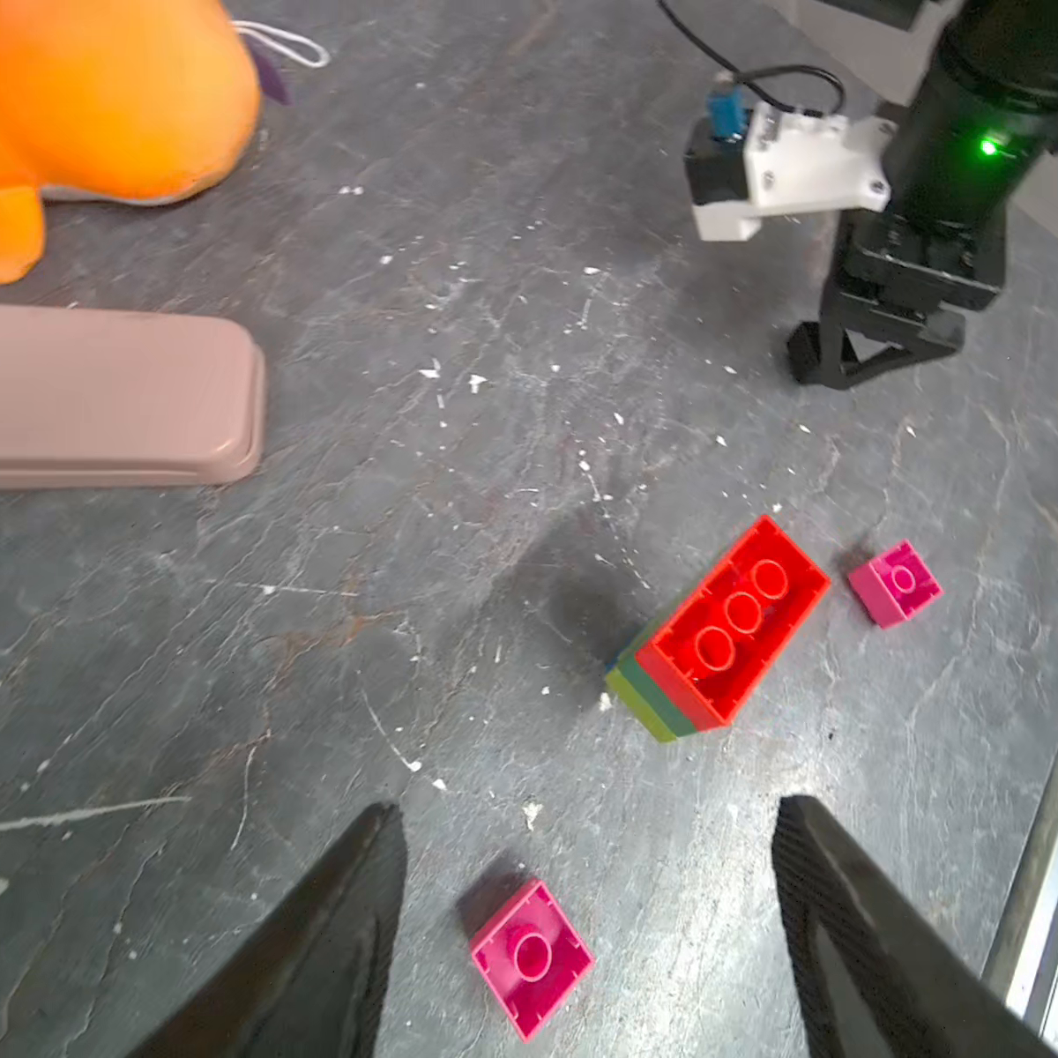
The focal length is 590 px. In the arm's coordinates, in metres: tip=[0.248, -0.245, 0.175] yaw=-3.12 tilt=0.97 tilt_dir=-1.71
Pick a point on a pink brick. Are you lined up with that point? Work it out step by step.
Pink brick: at (531, 953)
Where the gripper would land if lowered vertically: (499, 840)
Error right in the picture: about 0.011 m
Error up in the picture: about -0.032 m
Picture right, in the arm's axes = (cos(yaw), sin(yaw)) = (cos(-3.12), sin(-3.12)) = (-1.000, -0.022)
Picture up, in the arm's axes = (-sin(yaw), cos(yaw)) = (0.022, -1.000)
Move = error right * picture right + error up * picture up = 0.011 * (-1.000, -0.022) + (-0.032) * (0.022, -1.000) = (-0.012, 0.032) m
Target = tip + move = (0.248, -0.245) + (-0.012, 0.032) = (0.236, -0.213) m
Length of the move = sqrt((-0.012)^2 + 0.032^2) = 0.034 m
Lined up (within 0.02 m)? 0.034 >= 0.02, so no
